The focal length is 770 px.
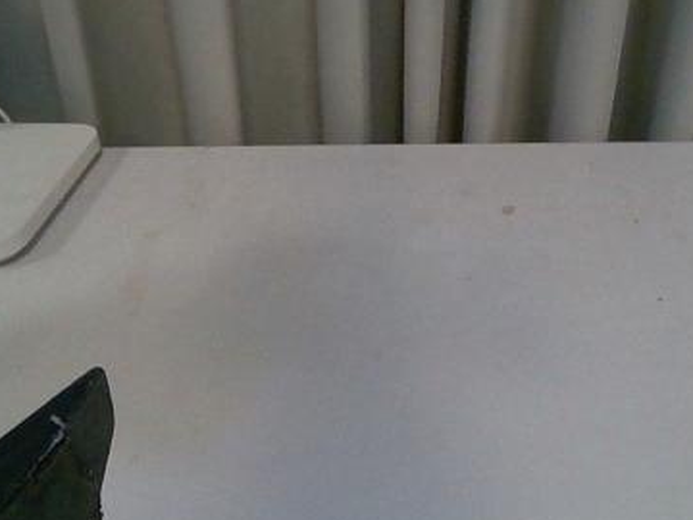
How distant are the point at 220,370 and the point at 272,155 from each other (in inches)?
9.30

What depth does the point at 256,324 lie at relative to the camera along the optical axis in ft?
1.33

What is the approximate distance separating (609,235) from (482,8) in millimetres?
198

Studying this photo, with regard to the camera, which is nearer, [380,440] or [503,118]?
[380,440]

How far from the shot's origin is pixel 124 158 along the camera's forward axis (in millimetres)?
574

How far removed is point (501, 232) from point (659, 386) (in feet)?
0.48

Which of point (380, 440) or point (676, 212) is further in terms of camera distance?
point (676, 212)

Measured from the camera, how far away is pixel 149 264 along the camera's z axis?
0.45 metres

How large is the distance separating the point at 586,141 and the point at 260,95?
0.26 m

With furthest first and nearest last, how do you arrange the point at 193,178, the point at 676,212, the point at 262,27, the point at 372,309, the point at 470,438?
the point at 262,27 → the point at 193,178 → the point at 676,212 → the point at 372,309 → the point at 470,438

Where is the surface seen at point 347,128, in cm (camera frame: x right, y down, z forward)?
(0.1, -10.8, 62.0)

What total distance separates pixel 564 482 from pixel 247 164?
1.094ft

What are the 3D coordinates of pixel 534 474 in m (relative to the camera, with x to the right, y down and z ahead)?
(0.077, 0.088, 0.320)

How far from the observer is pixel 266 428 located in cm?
34.5

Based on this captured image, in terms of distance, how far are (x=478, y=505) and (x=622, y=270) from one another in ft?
0.63

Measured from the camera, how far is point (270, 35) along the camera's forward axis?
597 mm

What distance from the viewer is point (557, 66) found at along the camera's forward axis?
584 mm

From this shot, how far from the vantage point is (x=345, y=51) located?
22.94 inches

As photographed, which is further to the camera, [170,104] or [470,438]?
[170,104]

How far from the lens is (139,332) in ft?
1.32

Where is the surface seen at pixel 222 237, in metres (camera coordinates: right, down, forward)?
(-0.077, -0.014, 0.477)

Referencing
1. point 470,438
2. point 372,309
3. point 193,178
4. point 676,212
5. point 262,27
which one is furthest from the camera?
point 262,27

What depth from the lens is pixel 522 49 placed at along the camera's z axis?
583 millimetres
